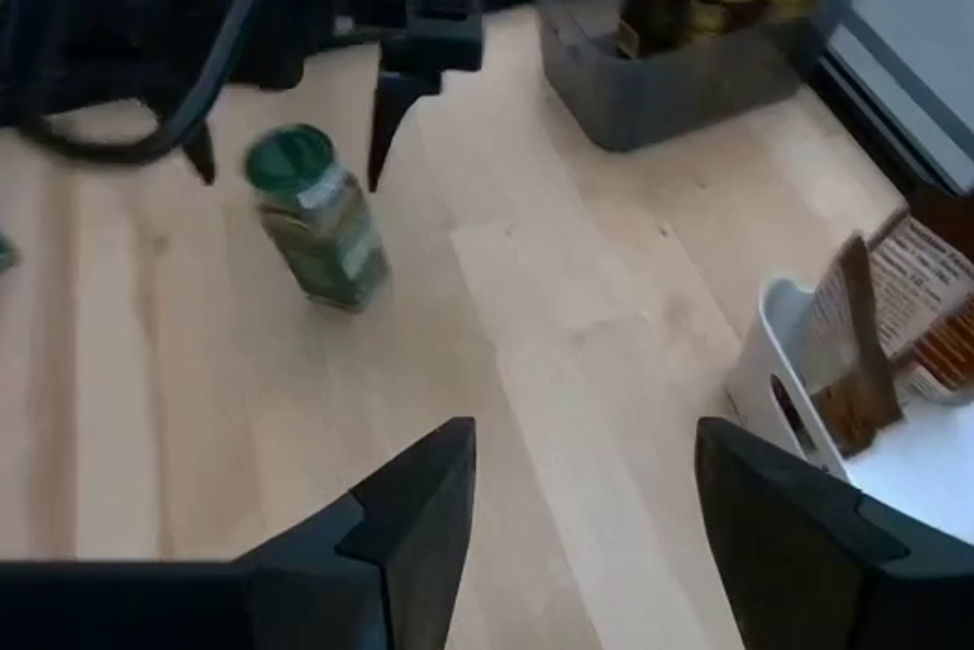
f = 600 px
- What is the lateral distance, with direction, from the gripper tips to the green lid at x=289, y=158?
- Left: 0.126 m.
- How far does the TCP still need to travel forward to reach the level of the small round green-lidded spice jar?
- 0.200 m.
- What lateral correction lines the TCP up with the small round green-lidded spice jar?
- Left: 0.117 m.
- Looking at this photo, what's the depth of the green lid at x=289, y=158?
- 0.288 m.
